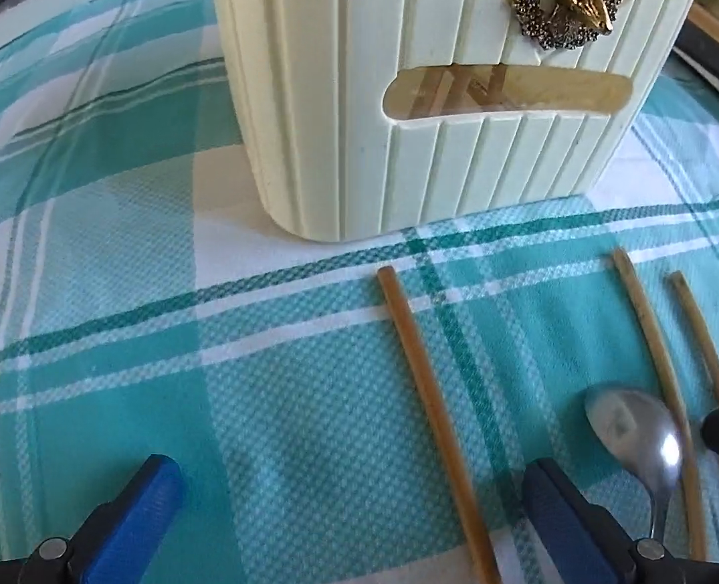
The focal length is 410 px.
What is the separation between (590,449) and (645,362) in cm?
4.4

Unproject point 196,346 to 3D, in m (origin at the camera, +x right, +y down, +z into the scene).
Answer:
(-0.051, 0.016, 0.122)

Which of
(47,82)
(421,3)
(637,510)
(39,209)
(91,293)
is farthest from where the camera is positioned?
(47,82)

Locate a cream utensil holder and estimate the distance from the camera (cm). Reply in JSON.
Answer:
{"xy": [440, 68], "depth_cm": 9.4}

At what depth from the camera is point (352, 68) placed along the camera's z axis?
87mm

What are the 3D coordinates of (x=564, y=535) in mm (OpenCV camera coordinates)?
(49, 55, 75)

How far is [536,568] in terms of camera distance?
0.293 ft

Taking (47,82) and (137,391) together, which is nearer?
(137,391)

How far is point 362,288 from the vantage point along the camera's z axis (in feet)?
0.442

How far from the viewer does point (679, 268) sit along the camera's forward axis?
0.494 feet

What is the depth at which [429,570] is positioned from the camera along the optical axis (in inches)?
3.53

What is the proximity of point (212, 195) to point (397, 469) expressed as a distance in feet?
0.405

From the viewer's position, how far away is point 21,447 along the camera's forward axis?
0.099 m

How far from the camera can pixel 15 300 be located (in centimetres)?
12.9

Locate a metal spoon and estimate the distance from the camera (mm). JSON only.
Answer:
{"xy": [640, 437], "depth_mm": 96}

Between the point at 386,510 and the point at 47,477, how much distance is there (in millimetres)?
110

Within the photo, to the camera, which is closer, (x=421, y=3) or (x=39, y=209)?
(x=421, y=3)

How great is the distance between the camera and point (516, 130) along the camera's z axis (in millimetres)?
120

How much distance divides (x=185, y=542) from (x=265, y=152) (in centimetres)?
11.6
